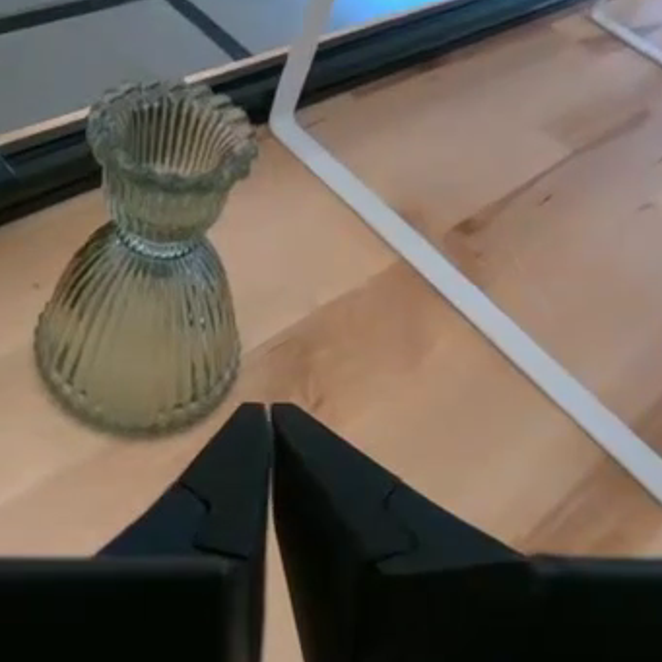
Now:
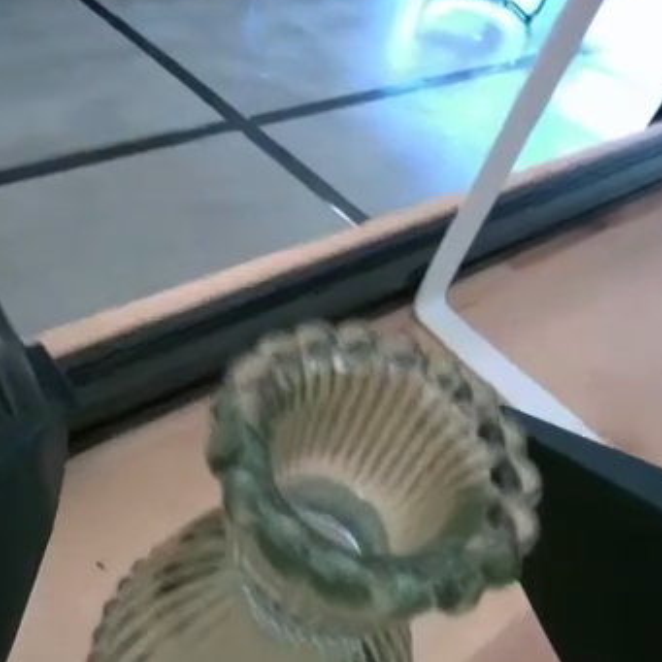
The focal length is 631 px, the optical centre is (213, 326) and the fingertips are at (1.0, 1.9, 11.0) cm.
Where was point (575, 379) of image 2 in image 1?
[385, 175]
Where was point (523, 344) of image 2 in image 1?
[354, 153]
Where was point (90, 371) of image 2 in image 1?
[21, 157]
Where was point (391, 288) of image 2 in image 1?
[251, 107]
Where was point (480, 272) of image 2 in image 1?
[326, 99]
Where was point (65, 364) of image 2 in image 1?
[1, 151]
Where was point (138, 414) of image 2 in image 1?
[56, 191]
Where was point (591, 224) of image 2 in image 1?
[423, 64]
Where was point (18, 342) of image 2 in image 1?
out of view
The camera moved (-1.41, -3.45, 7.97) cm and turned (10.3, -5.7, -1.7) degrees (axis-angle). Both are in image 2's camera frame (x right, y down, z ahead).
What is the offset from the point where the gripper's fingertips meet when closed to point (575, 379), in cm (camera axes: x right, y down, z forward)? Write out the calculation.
Match in image 1: (385, 175)
Lens distortion: small
With the camera's turn undone = (385, 175) rotated by (-10.3, 5.7, 1.7) degrees = (452, 294)
Parallax in x = 452 - 575 = -123 px
Pixels from centre = 452 - 213 = 239 px
Depth = (focal length * move right - pixels from centre * move ahead) / parallax = (631 * (-1.41) - 239 * 7.97) / (-123) = (-889.71 - 1904.83) / (-123) = -2794.54 / (-123) = 22.7 cm
Right of the camera: about 13.2 cm
Down from the camera: about 1.9 cm
Offset = (right, down, depth) - fingertips = (13.2, 1.9, 22.7) - (1.0, 1.9, 11.0) = (12.2, 0.0, 11.7) cm
Between the fingers? no
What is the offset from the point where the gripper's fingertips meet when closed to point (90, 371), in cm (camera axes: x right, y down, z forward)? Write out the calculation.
Match in image 1: (21, 157)
Lens distortion: small
With the camera's turn undone = (21, 157) rotated by (-10.3, 5.7, 1.7) degrees = (96, 272)
Parallax in y = 272 - 371 = -99 px
Pixels from centre = 272 - 326 = -54 px
Depth = (focal length * move down - pixels from centre * move ahead) / parallax = (631 * (-3.45) - (-54) * 7.97) / (-99) = (-2176.95 - (-430.38)) / (-99) = -1746.57 / (-99) = 17.6 cm
Right of the camera = (x - centre x) * depth / focal length = (90 - 213) * 17.6 / 631 = -3.4 cm
Down from the camera = (y - centre y) * depth / focal length = (371 - 326) * 17.6 / 631 = 1.3 cm
Offset = (right, down, depth) - fingertips = (-3.4, 1.3, 17.6) - (1.0, 1.9, 11.0) = (-4.4, -0.6, 6.6) cm
Between the fingers? no
